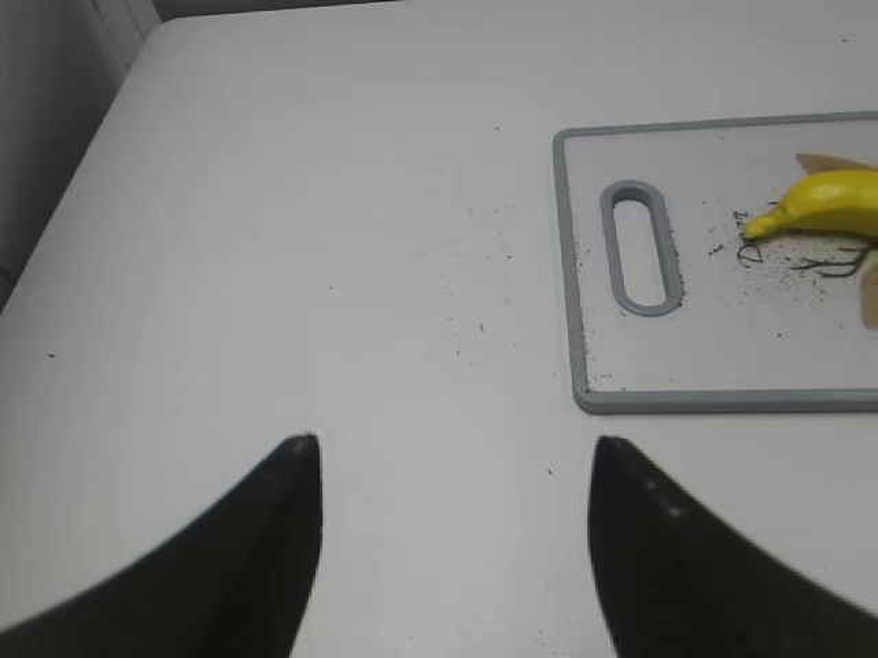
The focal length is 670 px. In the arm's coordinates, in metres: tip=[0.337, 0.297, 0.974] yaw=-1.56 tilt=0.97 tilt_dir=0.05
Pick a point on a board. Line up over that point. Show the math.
Board: at (714, 398)
Going straight down, the gripper lands: below the image
Gap right in the image ≈ 0.127 m
Gap up in the image ≈ 0.127 m
Image right, in the arm's axes = (cos(yaw), sin(yaw)) = (cos(-1.56), sin(-1.56)) = (0.011, -1.000)
Image up, in the arm's axes = (-sin(yaw), cos(yaw)) = (1.000, 0.011)
Move = gap right · image right + gap up · image up = 0.127 · (0.011, -1.000) + 0.127 · (1.000, 0.011) = (0.128, -0.126) m
Goal = tip + move = (0.337, 0.297) + (0.128, -0.126) = (0.465, 0.171) m
Length of the move = √(0.128² + (-0.126)²) = 0.180 m
Lined up before moving (within 0.02 m)? 0.180 ≥ 0.02, so no
